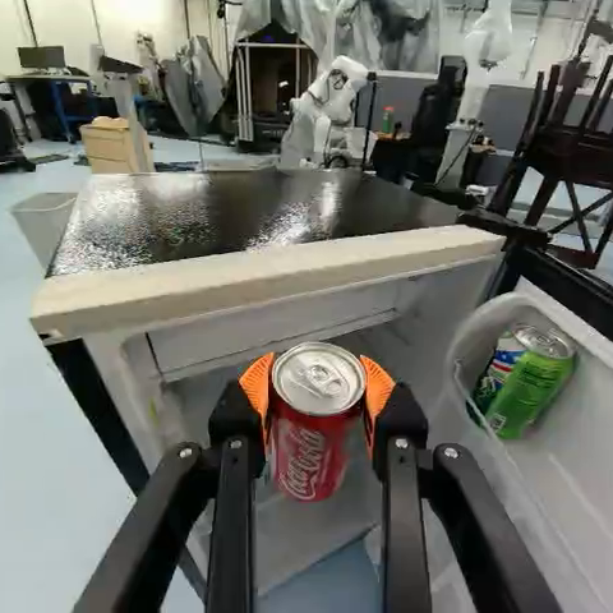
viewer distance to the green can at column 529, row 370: 27.6 cm
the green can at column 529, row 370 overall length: 11.0 cm
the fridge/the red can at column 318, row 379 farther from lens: The fridge
